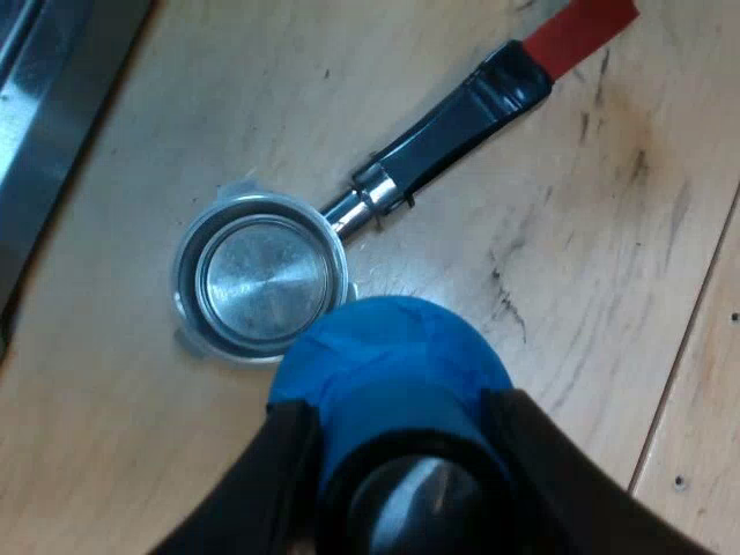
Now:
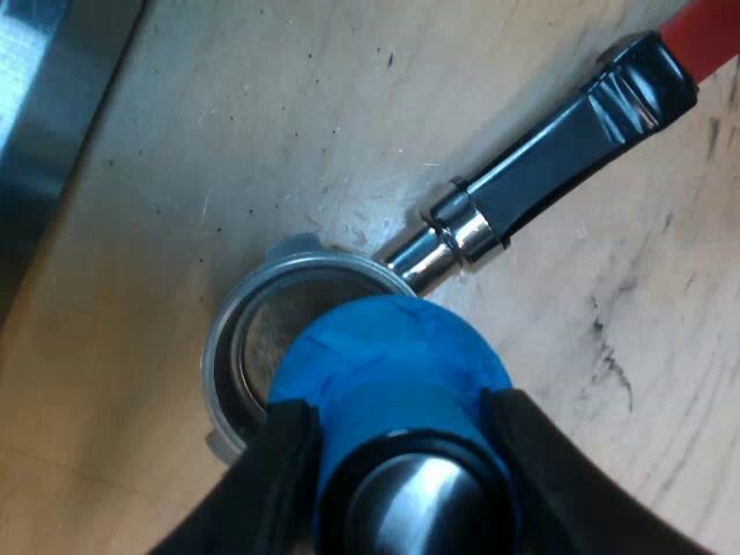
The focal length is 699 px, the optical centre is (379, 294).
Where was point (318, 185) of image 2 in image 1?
[271, 166]
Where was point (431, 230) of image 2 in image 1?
[354, 192]
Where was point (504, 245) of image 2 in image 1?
[410, 203]
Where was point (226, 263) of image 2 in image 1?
hidden
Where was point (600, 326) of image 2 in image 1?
[497, 275]
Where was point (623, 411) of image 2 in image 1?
[519, 342]
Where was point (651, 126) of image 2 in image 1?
[516, 109]
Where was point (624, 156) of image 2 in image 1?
[508, 140]
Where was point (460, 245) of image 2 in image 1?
[375, 202]
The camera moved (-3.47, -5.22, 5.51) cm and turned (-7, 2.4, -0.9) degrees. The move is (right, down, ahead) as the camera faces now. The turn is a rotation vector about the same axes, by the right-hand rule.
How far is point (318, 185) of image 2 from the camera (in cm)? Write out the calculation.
Match in image 1: (271, 166)
Lens distortion: small
Corrected for the turn = (271, 166) rotated by (7, -2.4, 0.9) degrees = (240, 72)
Shift in y = 72 − 185 = -113 px
Pixels from centre = 72 − 294 = -222 px
Depth = (focal length × move down − pixels from centre × move ahead) / shift = (699 × (-5.22) − (-222) × 5.51) / (-113) = (-3648.78 − (-1223.22)) / (-113) = -2425.56 / (-113) = 21.5 cm
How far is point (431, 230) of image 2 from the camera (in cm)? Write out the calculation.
Match in image 1: (354, 192)
Lens distortion: small
Corrected for the turn = (354, 192) rotated by (7, -2.4, 0.9) degrees = (326, 102)
Shift in y = 102 − 230 = -128 px
Pixels from centre = 102 − 294 = -192 px
Depth = (focal length × move down − pixels from centre × move ahead) / shift = (699 × (-5.22) − (-192) × 5.51) / (-128) = (-3648.78 − (-1057.92)) / (-128) = -2590.86 / (-128) = 20.2 cm
